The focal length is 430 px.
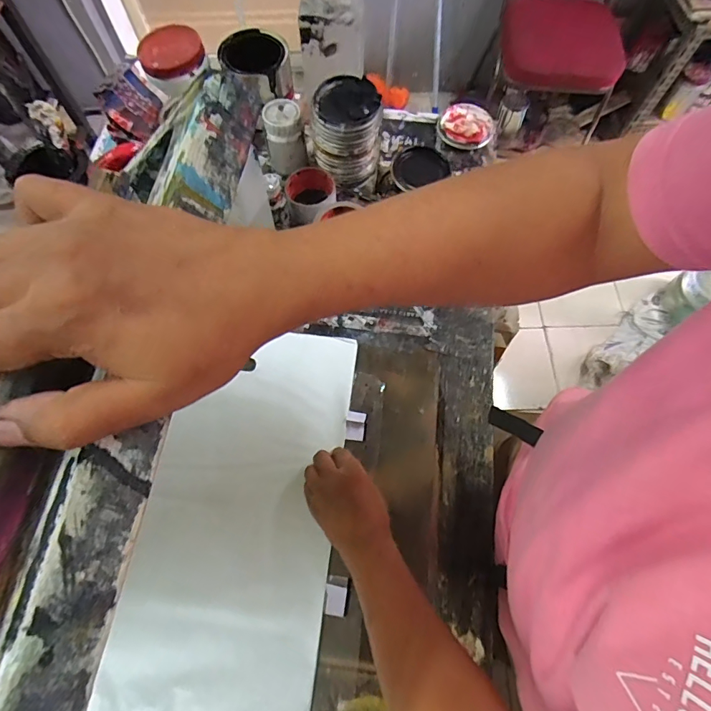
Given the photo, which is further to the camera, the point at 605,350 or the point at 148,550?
the point at 605,350

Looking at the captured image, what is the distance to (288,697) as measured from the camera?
49.4 centimetres

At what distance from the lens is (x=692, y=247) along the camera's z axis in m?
0.241

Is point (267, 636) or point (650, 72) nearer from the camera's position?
point (267, 636)

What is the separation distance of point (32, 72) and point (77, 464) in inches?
89.04

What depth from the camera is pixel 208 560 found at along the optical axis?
0.560 m

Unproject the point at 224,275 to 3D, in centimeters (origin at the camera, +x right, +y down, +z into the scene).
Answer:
(-6.1, -3.7, 20.2)

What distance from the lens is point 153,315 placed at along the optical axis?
0.599ft

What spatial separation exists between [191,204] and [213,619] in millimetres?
500

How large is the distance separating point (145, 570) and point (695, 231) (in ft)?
2.077

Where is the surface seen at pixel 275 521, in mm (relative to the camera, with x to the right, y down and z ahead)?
(-108, 224, 587)

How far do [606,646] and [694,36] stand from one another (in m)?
2.089

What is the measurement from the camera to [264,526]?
0.584 m

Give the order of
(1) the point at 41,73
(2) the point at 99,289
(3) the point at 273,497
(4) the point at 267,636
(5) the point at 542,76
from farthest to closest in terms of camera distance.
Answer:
(1) the point at 41,73 > (5) the point at 542,76 > (3) the point at 273,497 > (4) the point at 267,636 > (2) the point at 99,289

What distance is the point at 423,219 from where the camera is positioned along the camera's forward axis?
0.788 ft

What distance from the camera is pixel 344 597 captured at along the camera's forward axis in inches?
20.83

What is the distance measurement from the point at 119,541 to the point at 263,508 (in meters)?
0.425

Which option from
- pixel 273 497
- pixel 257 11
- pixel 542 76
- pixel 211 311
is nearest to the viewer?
pixel 211 311

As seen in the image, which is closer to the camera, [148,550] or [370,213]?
[370,213]

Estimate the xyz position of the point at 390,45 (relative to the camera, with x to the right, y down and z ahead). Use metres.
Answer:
(0.159, -1.419, 1.990)

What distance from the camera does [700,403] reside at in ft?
0.704

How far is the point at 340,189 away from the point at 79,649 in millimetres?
704

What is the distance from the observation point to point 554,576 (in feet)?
0.981
